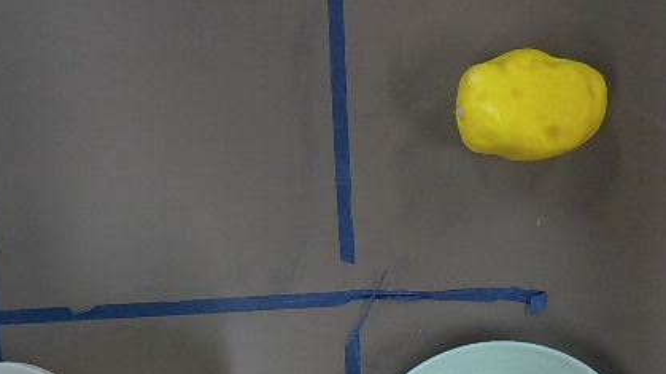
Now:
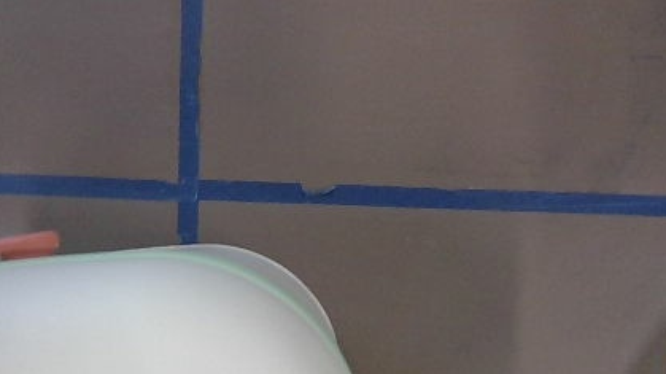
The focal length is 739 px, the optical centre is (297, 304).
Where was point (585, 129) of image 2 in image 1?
[263, 252]
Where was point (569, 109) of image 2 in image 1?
[250, 238]
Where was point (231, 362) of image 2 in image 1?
out of view
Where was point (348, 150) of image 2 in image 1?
[99, 280]
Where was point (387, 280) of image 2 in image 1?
[138, 369]
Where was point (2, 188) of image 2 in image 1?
out of view
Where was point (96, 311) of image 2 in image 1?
out of view
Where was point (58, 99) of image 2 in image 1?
out of view
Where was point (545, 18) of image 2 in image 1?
[225, 178]
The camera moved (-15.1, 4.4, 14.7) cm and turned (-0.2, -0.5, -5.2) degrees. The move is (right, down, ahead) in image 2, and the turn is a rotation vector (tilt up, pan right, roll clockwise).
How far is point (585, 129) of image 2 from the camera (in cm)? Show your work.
In image 1: (263, 252)
Lens distortion: small
Corrected for the turn = (263, 252) rotated by (0.2, 0.5, 5.2) degrees = (274, 247)
Disparity in x = 274 - 585 = -311 px
Pixels from centre = 274 - 297 = -23 px
Depth = (focal length * move right - pixels from centre * move ahead) / disparity = (739 * (-15.1) - (-23) * 14.7) / (-311) = (-11158.9 - (-338.1)) / (-311) = -10820.8 / (-311) = 34.8 cm
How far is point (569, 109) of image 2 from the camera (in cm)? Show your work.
In image 1: (250, 238)
Lens distortion: small
Corrected for the turn = (250, 238) rotated by (0.2, 0.5, 5.2) degrees = (263, 232)
Disparity in x = 263 - 569 = -306 px
Pixels from centre = 263 - 297 = -34 px
Depth = (focal length * move right - pixels from centre * move ahead) / disparity = (739 * (-15.1) - (-34) * 14.7) / (-306) = (-11158.9 - (-499.8)) / (-306) = -10659.1 / (-306) = 34.8 cm
